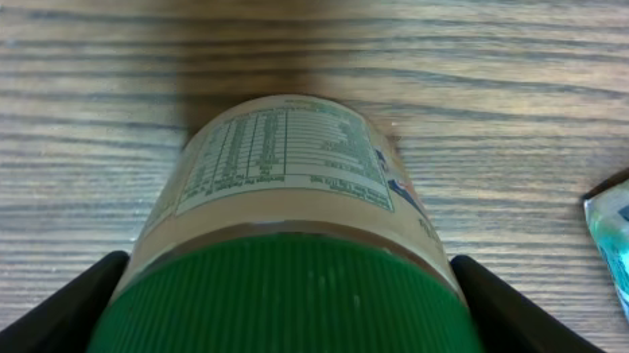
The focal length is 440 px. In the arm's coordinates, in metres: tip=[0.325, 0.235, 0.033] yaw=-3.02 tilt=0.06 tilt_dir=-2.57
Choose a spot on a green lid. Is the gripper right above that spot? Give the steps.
Green lid: at (288, 295)
Where the gripper would land: (294, 182)
Gap right in the picture ≈ -0.003 m
Gap up in the picture ≈ 0.024 m, after correcting for the viewing angle (in raw pixels, the point is below the landing spot)
Picture right, in the arm's axes = (cos(yaw), sin(yaw)) = (cos(-3.02), sin(-3.02)) = (-0.993, -0.121)
Picture up, in the arm's axes = (-sin(yaw), cos(yaw)) = (0.121, -0.993)
Move = gap right * picture right + gap up * picture up = -0.003 * (-0.993, -0.121) + 0.024 * (0.121, -0.993) = (0.006, -0.023) m
Goal = tip + move = (0.325, 0.235) + (0.006, -0.023) = (0.331, 0.212) m
Distance to move = sqrt(0.006^2 + (-0.023)^2) = 0.024 m
Lined up (within 0.02 m)? 0.024 >= 0.02, so no
